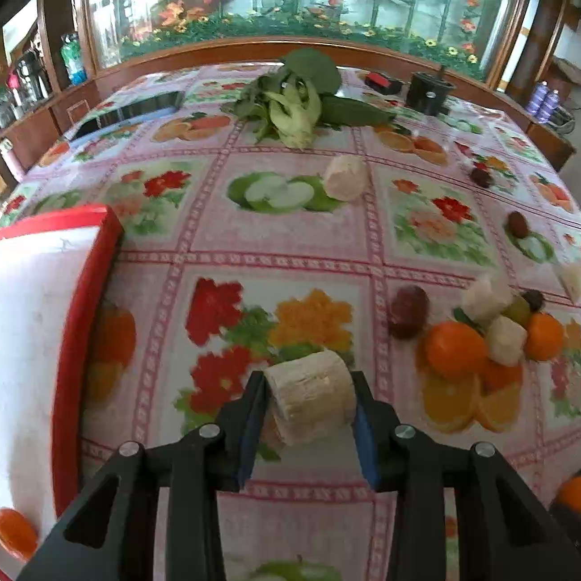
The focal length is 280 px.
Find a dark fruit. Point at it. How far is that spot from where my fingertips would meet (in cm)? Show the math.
Where the fingertips would meet: at (305, 379), depth ≈ 13.1 cm
Dark fruit: at (410, 303), depth ≈ 13.7 cm
Forward = object depth - fingertip depth = 13.7 - 13.1 = 0.6 cm
Right of the fingertips ≈ 5.5 cm
Down from the fingertips ≈ -3.7 cm
Total distance = sqrt(forward^2 + right^2 + down^2) = sqrt(0.6^2 + 5.5^2 + (-3.7)^2) = 6.7 cm
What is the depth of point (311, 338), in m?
0.141
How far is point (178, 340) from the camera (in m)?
0.134
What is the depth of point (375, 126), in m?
0.254
